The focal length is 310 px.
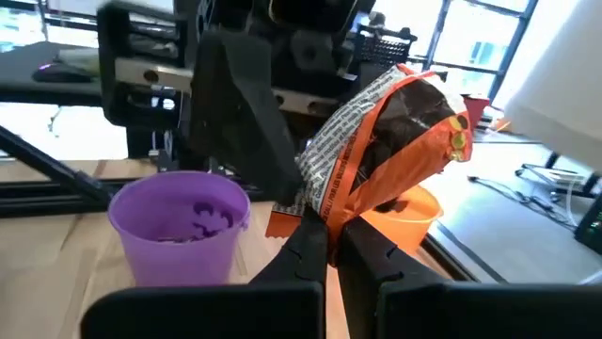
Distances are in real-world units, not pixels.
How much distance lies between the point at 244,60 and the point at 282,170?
0.057 m

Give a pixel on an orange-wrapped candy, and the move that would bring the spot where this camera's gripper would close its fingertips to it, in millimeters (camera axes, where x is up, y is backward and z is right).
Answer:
(390, 141), offset (27, 19, 14)

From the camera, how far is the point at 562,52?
168 mm

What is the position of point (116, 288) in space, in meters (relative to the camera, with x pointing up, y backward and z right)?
(-0.144, -0.365, -0.231)

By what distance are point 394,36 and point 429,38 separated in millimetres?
1806

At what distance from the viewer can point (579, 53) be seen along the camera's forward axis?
0.160 metres

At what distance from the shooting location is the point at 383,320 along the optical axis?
2.26 inches

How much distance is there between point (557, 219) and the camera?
8.418ft

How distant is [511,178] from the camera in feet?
10.556

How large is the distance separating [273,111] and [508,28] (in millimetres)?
5103

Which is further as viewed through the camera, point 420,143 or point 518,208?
point 518,208

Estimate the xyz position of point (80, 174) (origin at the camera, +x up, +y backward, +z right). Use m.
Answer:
(-0.008, -0.452, -0.339)

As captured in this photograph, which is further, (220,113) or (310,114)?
(310,114)

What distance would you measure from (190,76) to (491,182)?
3.527m

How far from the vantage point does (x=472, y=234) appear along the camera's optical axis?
221.7 centimetres

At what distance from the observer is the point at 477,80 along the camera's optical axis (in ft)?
14.023

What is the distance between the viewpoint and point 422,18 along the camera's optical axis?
11.714ft

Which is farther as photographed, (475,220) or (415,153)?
(475,220)
